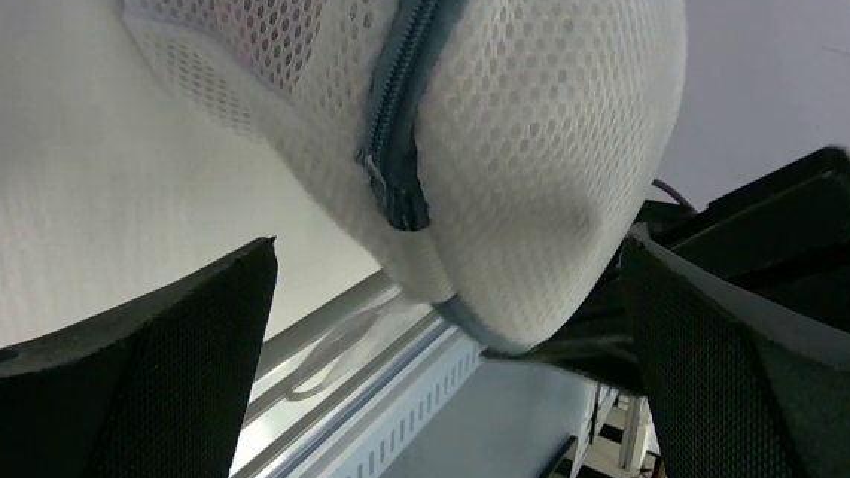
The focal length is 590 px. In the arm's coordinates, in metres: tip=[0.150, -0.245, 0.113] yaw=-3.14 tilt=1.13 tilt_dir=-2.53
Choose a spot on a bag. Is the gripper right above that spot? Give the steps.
Bag: pixel (429, 5)
Spot straight below the gripper: (175, 180)
Offset right in the picture ≈ -0.027 m (measured parallel to the ground, though from here the point appears right of the landing spot)
Offset up in the picture ≈ 0.061 m
Picture right, in the arm's axes = (cos(yaw), sin(yaw)) = (cos(-3.14), sin(-3.14)) = (-1.000, -0.002)
Picture up, in the arm's axes = (-sin(yaw), cos(yaw)) = (0.002, -1.000)
Move = offset right × picture right + offset up × picture up = -0.027 × (-1.000, -0.002) + 0.061 × (0.002, -1.000) = (0.027, -0.061) m
Goal = tip + move = (0.150, -0.245) + (0.027, -0.061) = (0.177, -0.306) m
Length of the move = √(0.027² + (-0.061)²) = 0.067 m
Lined up (within 0.02 m)? 0.067 ≥ 0.02, so no
